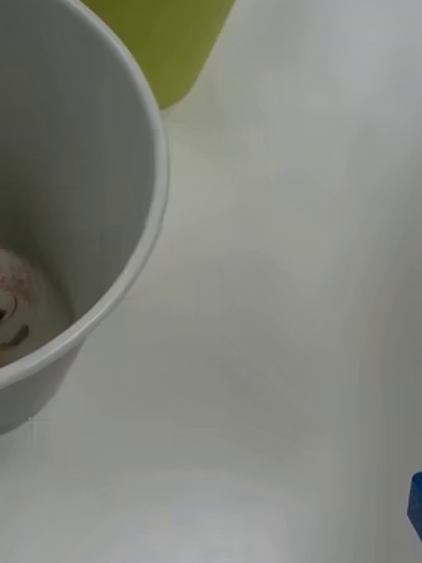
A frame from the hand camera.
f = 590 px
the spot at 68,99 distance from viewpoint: 30.1 centimetres
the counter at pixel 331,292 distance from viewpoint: 51.8 centimetres
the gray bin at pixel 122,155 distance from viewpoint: 27.9 centimetres
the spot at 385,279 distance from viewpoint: 53.9 centimetres
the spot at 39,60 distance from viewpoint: 29.4 centimetres
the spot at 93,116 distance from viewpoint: 29.2 centimetres
